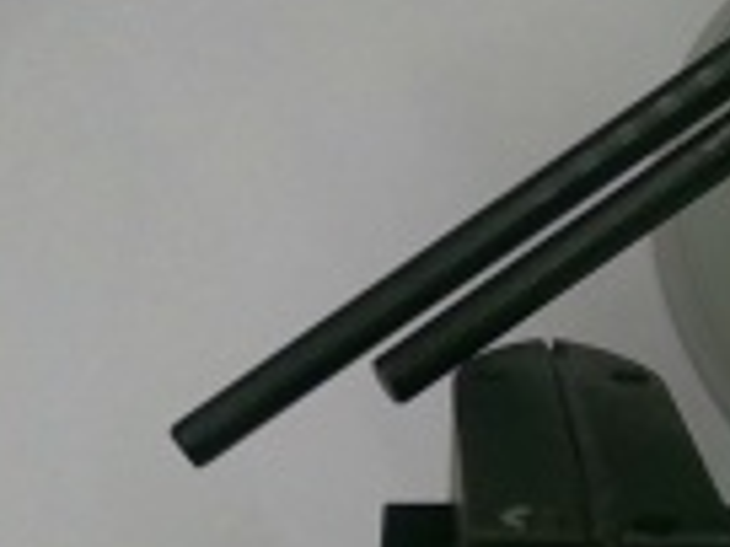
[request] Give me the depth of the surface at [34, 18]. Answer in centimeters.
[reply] About 25.0 cm.
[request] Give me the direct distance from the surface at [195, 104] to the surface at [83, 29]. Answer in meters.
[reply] About 0.037 m.
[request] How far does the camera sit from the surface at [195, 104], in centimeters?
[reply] About 22.7 cm.
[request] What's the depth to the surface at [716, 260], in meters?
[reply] About 0.180 m.
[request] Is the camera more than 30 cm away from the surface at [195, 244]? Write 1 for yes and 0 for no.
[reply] 0
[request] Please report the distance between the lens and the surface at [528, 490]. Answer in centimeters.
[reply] About 8.0 cm.
